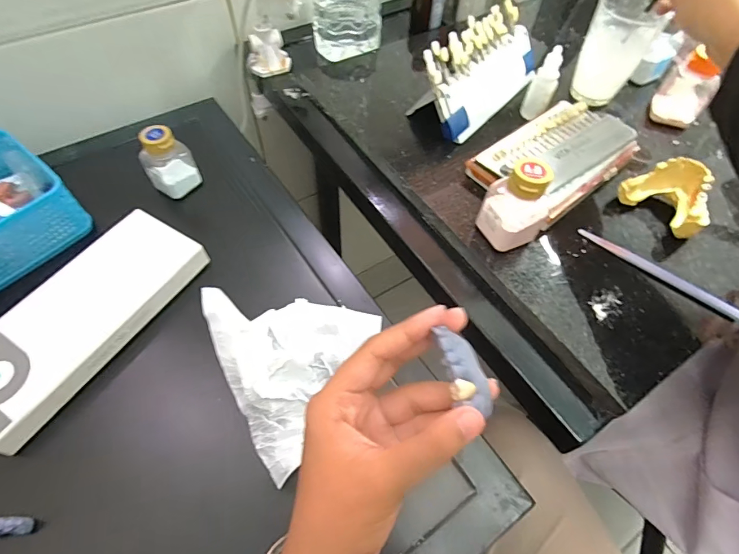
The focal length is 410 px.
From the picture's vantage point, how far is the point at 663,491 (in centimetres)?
51.4

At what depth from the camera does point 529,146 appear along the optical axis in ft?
1.267

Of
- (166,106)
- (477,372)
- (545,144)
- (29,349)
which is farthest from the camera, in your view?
(166,106)

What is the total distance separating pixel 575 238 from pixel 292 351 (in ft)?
0.876

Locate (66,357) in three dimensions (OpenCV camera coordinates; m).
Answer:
(-0.246, 0.065, 0.331)

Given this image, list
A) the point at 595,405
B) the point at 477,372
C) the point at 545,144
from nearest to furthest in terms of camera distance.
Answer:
the point at 477,372 → the point at 595,405 → the point at 545,144

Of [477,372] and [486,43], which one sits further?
[486,43]

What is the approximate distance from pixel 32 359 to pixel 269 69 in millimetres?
390

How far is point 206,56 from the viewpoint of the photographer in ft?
1.749

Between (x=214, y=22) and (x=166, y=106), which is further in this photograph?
(x=166, y=106)

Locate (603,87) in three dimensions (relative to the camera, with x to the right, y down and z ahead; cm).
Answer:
(26.2, -21.2, 45.8)

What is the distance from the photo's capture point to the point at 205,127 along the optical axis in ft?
1.709

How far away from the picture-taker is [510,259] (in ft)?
1.130

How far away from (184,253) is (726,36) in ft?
1.522

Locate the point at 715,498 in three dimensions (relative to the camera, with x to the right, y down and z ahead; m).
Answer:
(0.396, 0.254, 0.467)

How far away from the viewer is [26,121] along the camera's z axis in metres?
0.509

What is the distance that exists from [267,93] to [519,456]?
1.693 ft

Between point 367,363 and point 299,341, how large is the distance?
156 millimetres

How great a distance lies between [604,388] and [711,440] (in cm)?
33.0

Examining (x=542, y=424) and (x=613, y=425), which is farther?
(x=613, y=425)

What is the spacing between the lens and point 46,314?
1.146ft

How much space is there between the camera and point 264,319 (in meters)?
0.363

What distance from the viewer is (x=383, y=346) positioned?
215 millimetres
